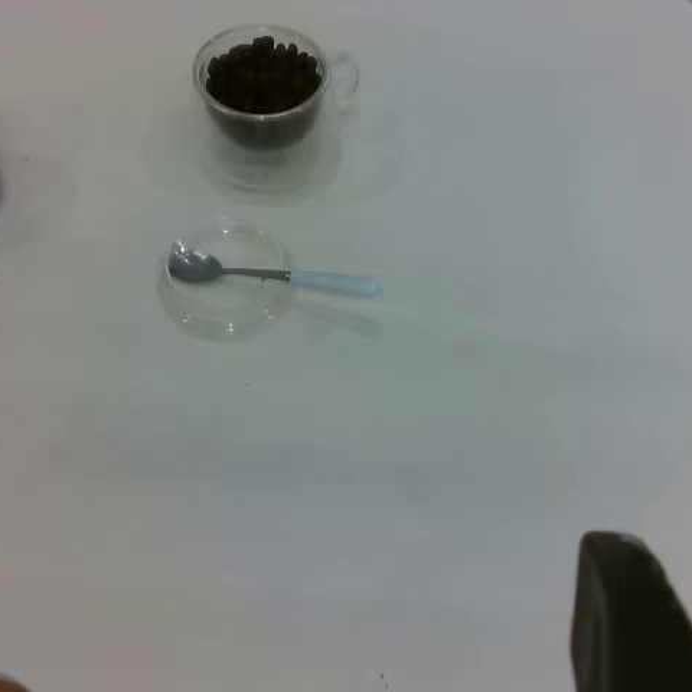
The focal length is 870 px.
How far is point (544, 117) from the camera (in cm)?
64.8
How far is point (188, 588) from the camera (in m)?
0.458
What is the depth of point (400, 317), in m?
0.552
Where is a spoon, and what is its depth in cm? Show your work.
Pixel: (189, 265)
Edge pixels: (169, 259), (369, 296)
Apparent size = √((369 - 169)² + (296 - 259)²) = 203 px
Actual size ≈ 13.0 cm
Distance from the camera = focal length · actual size / apparent size = 870 · 13.0 / 203 = 55.7 cm
